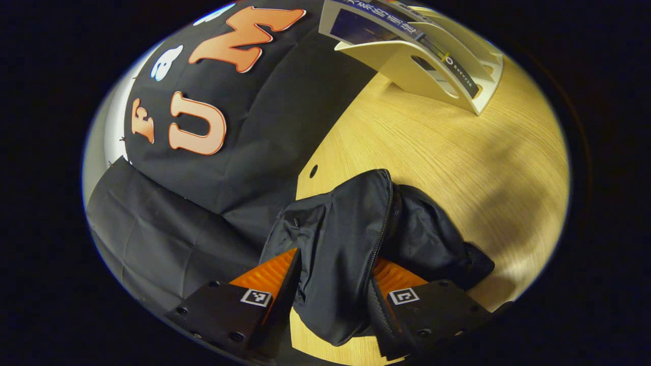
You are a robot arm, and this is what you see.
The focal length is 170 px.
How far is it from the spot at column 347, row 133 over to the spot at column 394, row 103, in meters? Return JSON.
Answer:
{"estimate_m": 0.21}
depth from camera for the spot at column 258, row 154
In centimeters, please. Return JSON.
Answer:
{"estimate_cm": 67}
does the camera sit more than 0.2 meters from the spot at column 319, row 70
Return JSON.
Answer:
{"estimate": true}
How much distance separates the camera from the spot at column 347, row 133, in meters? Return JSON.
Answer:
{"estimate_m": 0.51}
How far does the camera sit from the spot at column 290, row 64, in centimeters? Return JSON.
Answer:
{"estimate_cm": 41}
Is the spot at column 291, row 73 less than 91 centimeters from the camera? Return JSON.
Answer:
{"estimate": true}
